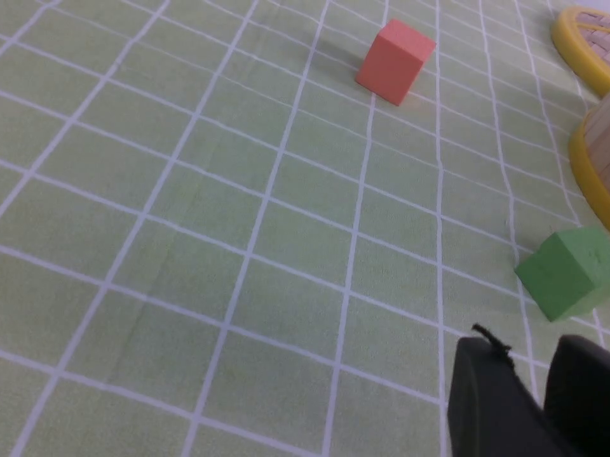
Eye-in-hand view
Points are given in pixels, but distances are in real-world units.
Q1. how far apart point [344, 202] and point [196, 75]
Tell me briefly.
A1. About 12.1 centimeters.

Q2. How far away from the viewer does point [519, 228] sit? Tell me briefly.
A2. Roughly 36.4 centimeters from the viewpoint.

Q3. Is the distance from the camera to point [593, 273] smaller than the distance from the camera to point [196, 75]?
A3. yes

Q4. Need the closer of point [511, 266] and point [265, 357] to the camera. Tell me briefly.
A4. It's point [265, 357].

Q5. Estimate the distance between the camera and point [344, 202]. Tell me briefly.
A5. The camera is 32.2 centimeters from point [344, 202].

Q6. Using depth, how far is point [511, 266] from point [265, 357]? Tell me briefly.
A6. Somewhere around 17.1 centimeters.

Q7. How long would a straight line from point [593, 273] to point [135, 250] be? Tell me briefly.
A7. It's about 22.5 centimeters.

